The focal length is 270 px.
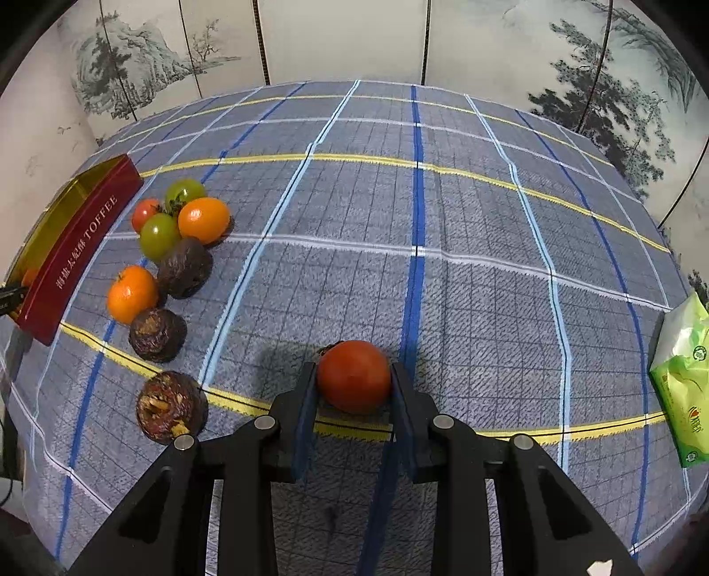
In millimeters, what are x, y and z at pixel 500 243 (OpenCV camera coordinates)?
(107, -42, 173)

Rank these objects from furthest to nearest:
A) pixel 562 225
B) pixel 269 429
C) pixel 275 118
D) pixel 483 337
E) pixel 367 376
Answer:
pixel 275 118 → pixel 562 225 → pixel 483 337 → pixel 367 376 → pixel 269 429

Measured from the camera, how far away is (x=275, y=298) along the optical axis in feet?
0.506

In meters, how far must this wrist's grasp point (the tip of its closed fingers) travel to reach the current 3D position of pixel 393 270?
0.068

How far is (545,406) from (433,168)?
0.212 metres

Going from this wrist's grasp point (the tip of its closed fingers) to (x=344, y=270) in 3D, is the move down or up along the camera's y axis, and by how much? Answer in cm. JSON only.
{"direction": "up", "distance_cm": 5.5}

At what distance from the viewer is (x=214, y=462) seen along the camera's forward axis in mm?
63

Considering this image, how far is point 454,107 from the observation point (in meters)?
0.325

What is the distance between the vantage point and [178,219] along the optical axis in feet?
0.518

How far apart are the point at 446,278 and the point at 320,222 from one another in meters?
0.094

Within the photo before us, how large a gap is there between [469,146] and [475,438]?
297 millimetres

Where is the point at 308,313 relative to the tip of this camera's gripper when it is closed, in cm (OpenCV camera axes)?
(-2.5, -2.9, 2.0)

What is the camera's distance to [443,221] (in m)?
0.184

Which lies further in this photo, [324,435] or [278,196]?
[278,196]

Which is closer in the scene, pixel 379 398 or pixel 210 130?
pixel 379 398

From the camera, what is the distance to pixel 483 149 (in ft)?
0.816

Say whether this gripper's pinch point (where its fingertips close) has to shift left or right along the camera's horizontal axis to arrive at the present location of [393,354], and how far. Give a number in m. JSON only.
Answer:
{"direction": "right", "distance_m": 0.020}

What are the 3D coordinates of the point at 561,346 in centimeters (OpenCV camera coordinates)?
(13.0, 2.8, 13.1)

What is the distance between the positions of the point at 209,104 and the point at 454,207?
544 mm

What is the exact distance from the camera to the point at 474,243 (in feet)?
0.566

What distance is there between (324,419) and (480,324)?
0.324 feet

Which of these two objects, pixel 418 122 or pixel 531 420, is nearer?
pixel 531 420

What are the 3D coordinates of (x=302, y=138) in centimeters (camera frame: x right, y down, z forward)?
(-5.4, -17.7, 25.7)

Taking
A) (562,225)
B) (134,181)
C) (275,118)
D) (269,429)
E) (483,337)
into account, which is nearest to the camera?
(269,429)

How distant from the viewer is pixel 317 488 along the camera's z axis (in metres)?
0.103

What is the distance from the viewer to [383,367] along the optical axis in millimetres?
108

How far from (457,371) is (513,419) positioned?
4.2cm
